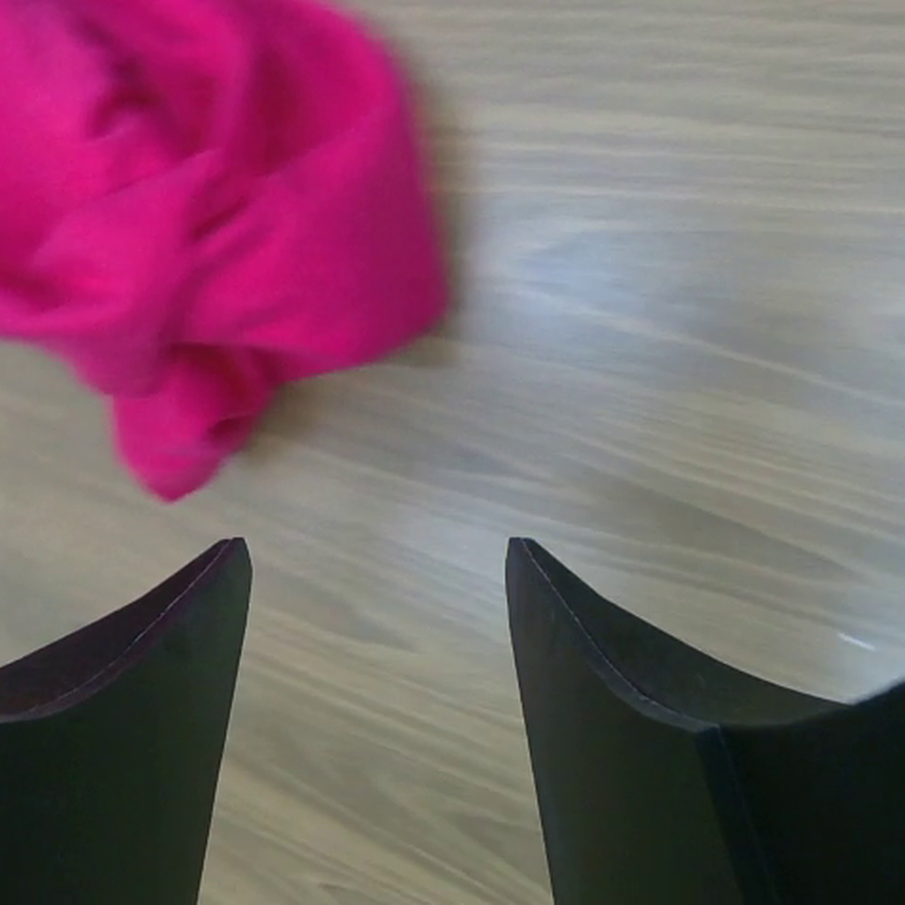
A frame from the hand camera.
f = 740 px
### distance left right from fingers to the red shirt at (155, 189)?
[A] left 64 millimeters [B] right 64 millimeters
[A] left 64 millimeters

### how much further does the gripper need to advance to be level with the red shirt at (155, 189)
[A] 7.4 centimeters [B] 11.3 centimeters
[B] 11.3 centimeters

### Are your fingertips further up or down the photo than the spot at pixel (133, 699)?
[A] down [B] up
[B] up

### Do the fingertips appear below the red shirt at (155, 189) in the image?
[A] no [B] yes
[B] yes

